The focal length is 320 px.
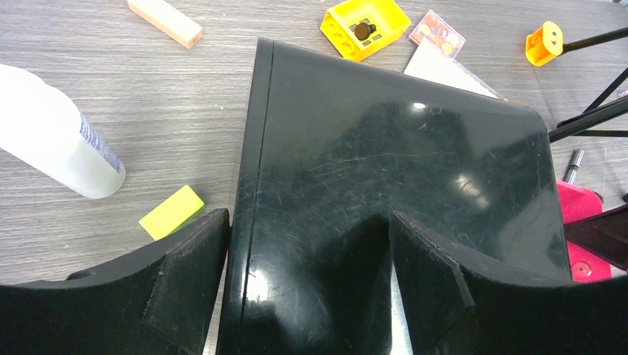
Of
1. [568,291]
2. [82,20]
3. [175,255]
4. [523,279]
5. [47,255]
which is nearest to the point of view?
[568,291]

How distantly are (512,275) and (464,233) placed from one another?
90mm

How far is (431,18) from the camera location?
18.20 inches

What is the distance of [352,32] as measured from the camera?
1.360 ft

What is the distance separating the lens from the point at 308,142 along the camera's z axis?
14.7cm

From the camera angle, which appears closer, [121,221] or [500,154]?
[500,154]

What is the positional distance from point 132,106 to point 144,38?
0.264 ft

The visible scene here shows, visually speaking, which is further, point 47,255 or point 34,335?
point 47,255

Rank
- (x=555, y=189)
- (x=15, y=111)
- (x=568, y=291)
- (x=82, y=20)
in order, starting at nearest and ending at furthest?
(x=568, y=291), (x=15, y=111), (x=555, y=189), (x=82, y=20)

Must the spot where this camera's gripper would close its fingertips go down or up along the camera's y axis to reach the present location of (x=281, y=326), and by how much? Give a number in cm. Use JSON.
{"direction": "down", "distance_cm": 3.9}

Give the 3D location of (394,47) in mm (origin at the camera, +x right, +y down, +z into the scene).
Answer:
(110, -180, 434)

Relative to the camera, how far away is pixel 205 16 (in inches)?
14.33

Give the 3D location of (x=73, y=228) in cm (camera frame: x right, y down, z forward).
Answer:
(-20.6, 4.2, 27.1)

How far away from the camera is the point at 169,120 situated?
0.320 meters

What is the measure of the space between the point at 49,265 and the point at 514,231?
0.339 m

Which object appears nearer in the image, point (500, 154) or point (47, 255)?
point (500, 154)

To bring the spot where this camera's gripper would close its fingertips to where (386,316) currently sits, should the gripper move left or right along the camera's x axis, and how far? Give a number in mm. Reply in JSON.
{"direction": "right", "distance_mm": 34}

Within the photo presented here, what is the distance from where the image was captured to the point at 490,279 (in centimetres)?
6.9

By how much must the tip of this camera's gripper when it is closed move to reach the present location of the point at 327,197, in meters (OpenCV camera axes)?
(0.009, -0.010, -0.007)

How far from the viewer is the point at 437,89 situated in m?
0.181

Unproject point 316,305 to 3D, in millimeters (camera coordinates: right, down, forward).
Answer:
(1, 51, 129)

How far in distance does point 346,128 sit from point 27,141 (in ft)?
0.563

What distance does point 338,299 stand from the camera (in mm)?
133

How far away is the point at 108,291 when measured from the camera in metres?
0.062

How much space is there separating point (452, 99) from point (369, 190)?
8.0 centimetres

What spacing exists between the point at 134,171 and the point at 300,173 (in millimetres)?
225

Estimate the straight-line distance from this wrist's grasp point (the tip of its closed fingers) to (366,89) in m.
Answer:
0.073
